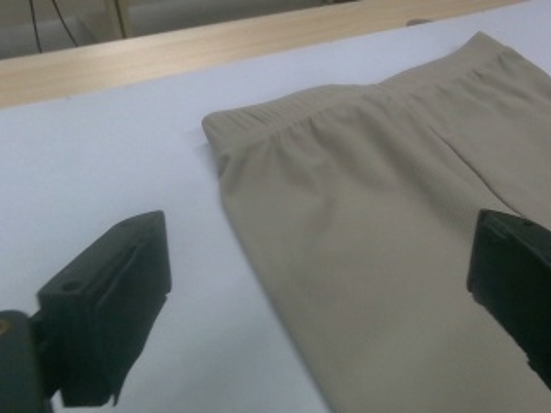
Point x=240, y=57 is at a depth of 322 millimetres.
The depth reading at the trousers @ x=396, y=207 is 197 millimetres.
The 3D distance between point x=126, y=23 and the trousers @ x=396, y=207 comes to 1383 millimetres.
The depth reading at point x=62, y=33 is 1503 millimetres.
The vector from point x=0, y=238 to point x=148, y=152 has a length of 79 millimetres.
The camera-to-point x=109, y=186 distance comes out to 188 millimetres.
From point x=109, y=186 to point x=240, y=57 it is 186 millimetres.
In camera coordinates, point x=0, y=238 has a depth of 164 millimetres.
